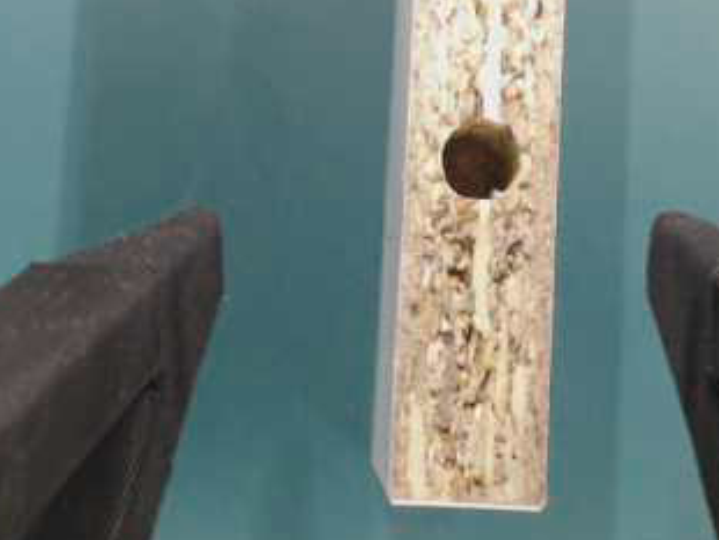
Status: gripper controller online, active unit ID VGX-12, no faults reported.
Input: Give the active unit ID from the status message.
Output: VGX-12
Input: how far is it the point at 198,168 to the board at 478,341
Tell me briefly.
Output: It comes to 61 mm.
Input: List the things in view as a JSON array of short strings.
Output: ["chipboard piece with a round hole", "left gripper finger", "right gripper finger", "teal surface"]
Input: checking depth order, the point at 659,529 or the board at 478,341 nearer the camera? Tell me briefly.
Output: The closer one is the board at 478,341.
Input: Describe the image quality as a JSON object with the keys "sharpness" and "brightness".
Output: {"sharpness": "slightly soft", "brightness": "well lit"}
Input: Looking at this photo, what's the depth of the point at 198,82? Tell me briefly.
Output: I'd estimate 189 mm.
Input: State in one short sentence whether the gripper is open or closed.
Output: The gripper is open.
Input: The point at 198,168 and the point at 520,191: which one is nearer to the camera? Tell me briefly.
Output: The point at 520,191 is closer.
